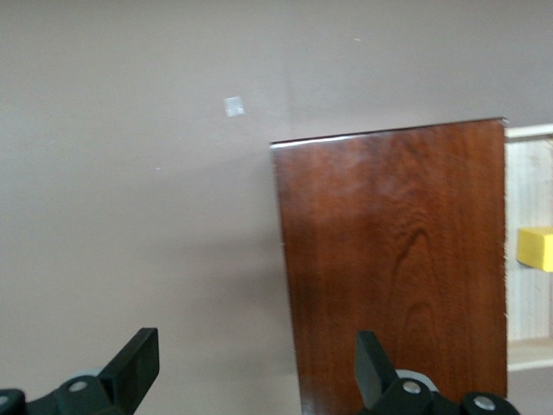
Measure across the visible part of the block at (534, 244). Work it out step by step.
Real size ≈ 5.4 cm
Edge pixels: (534, 227), (534, 267)
Size in the image = 267 − 227 = 40 px
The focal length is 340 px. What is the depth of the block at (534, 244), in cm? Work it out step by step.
Distance from the camera = focal length × real size ÷ size in the image = 340 × 5.4 ÷ 40 = 45.9 cm
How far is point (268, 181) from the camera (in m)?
0.578
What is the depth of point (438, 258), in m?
0.382
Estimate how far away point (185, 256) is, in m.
0.598
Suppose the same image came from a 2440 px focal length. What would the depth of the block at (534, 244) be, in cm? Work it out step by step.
Distance from the camera = focal length × real size ÷ size in the image = 2440 × 5.4 ÷ 40 = 329.4 cm
